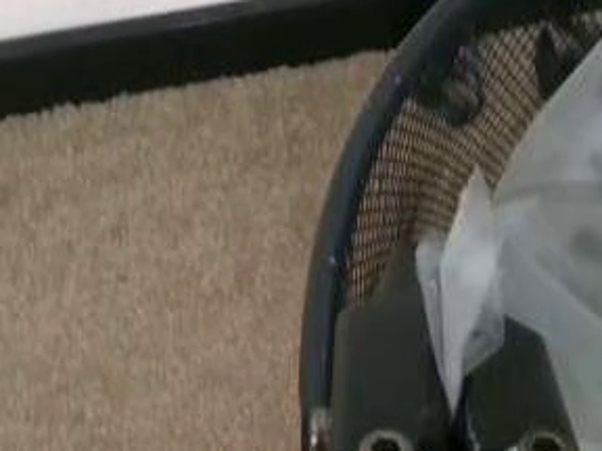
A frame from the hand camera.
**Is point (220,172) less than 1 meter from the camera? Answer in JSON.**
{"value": true}

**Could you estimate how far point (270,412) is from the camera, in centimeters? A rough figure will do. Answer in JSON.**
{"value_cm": 41}

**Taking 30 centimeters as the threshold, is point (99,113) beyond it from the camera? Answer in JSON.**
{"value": true}

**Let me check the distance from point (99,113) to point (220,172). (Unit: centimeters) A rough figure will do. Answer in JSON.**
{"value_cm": 10}

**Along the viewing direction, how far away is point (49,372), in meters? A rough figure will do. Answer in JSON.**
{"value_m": 0.43}

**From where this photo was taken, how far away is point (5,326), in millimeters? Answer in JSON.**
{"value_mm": 440}

